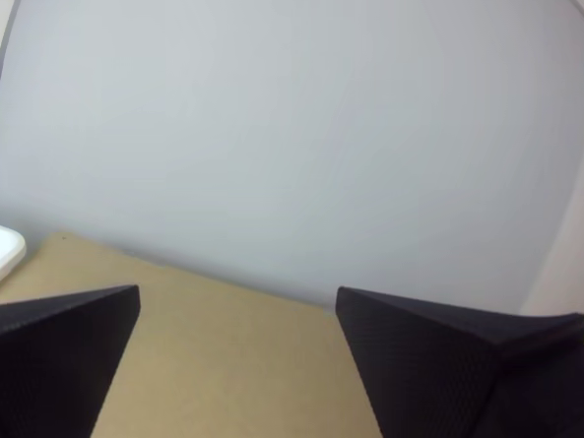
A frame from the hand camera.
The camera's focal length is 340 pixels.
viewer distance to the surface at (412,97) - 76.5 cm
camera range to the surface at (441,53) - 74.0 cm
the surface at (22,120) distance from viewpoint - 65.1 cm
